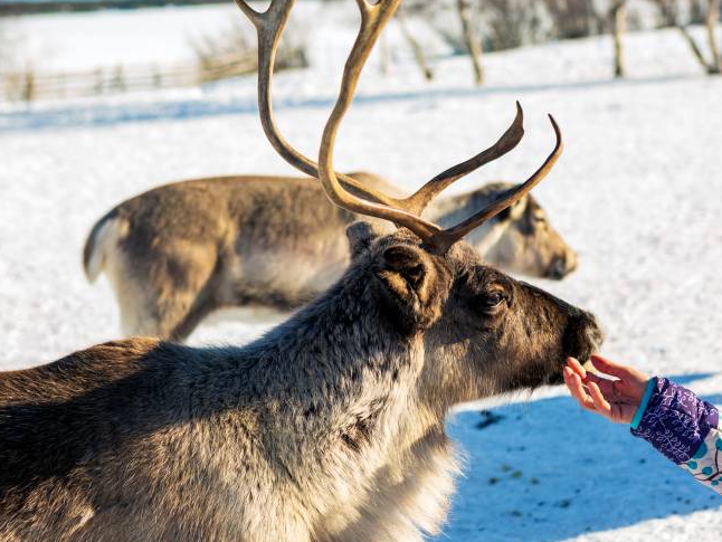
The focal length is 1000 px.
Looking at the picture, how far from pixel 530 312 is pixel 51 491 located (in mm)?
1548

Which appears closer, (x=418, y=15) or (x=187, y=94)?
(x=187, y=94)

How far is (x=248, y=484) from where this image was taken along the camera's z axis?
2897 mm

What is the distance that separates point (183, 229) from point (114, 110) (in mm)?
15205

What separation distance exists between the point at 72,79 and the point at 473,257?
108ft

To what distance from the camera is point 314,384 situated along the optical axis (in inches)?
120

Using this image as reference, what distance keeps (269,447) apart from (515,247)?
183 inches

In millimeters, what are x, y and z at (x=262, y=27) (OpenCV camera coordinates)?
(-340, -838, 3447)

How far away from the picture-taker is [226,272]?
653 centimetres

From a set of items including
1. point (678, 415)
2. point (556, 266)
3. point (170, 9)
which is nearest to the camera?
point (678, 415)

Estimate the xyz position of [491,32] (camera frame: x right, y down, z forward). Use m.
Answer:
(5.23, -9.55, 40.10)

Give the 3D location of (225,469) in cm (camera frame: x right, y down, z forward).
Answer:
(-39, 57, 290)

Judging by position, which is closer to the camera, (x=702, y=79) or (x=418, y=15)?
(x=702, y=79)

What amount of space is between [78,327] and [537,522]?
546cm

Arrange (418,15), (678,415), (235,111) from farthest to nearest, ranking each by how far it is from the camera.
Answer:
(418,15)
(235,111)
(678,415)

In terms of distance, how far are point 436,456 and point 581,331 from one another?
63cm

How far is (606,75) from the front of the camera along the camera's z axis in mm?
22202

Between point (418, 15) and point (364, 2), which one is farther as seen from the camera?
point (418, 15)

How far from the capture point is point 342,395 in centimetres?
304

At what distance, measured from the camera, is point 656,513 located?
15.6ft

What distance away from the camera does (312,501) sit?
2979mm

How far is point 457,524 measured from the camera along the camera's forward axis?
4.88m

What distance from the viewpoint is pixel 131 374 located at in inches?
121
